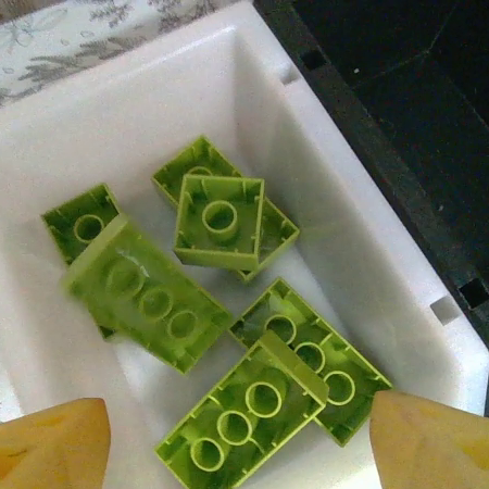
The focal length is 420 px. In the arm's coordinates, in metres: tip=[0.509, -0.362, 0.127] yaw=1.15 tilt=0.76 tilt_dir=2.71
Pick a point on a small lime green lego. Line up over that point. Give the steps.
Small lime green lego: pixel (270, 396)
Where the gripper would land: (237, 409)
Gap right in the image ≈ 0.012 m
Gap up in the image ≈ 0.005 m
Image right, in the arm's axes = (cos(yaw), sin(yaw)) = (cos(1.15), sin(1.15)) = (0.408, 0.913)
Image up, in the arm's axes = (-sin(yaw), cos(yaw)) = (-0.913, 0.408)
Move = gap right * image right + gap up * image up = 0.012 * (0.408, 0.913) + 0.005 * (-0.913, 0.408) = (0.000, 0.013) m
Target = tip + move = (0.509, -0.362) + (0.000, 0.013) = (0.509, -0.349) m
Distance to move = sqrt(0.000^2 + 0.013^2) = 0.013 m
Lined up before moving (within 0.02 m)? 0.013 < 0.02, so yes
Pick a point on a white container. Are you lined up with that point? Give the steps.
White container: pixel (217, 78)
Where the gripper would land: (237, 409)
Gap right in the image ≈ -0.006 m
Gap up in the image ≈ 0.121 m
Image right, in the arm's axes = (cos(yaw), sin(yaw)) = (cos(1.15), sin(1.15)) = (0.408, 0.913)
Image up, in the arm's axes = (-sin(yaw), cos(yaw)) = (-0.913, 0.408)
Move = gap right * image right + gap up * image up = -0.006 * (0.408, 0.913) + 0.121 * (-0.913, 0.408) = (-0.113, 0.044) m
Target = tip + move = (0.509, -0.362) + (-0.113, 0.044) = (0.396, -0.318) m
Distance to move = sqrt((-0.113)^2 + 0.044^2) = 0.121 m
Lined up (within 0.02 m)? 0.121 >= 0.02, so no
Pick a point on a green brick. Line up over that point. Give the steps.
Green brick: pixel (137, 293)
Where the gripper would land: (237, 409)
Gap right in the image ≈ -0.037 m
Gap up in the image ≈ 0.041 m
Image right, in the arm's axes = (cos(yaw), sin(yaw)) = (cos(1.15), sin(1.15)) = (0.408, 0.913)
Image up, in the arm's axes = (-sin(yaw), cos(yaw)) = (-0.913, 0.408)
Move = gap right * image right + gap up * image up = -0.037 * (0.408, 0.913) + 0.041 * (-0.913, 0.408) = (-0.053, -0.017) m
Target = tip + move = (0.509, -0.362) + (-0.053, -0.017) = (0.456, -0.379) m
Distance to move = sqrt((-0.053)^2 + (-0.017)^2) = 0.056 m
Lined up before moving (within 0.02 m)? 0.056 >= 0.02, so no
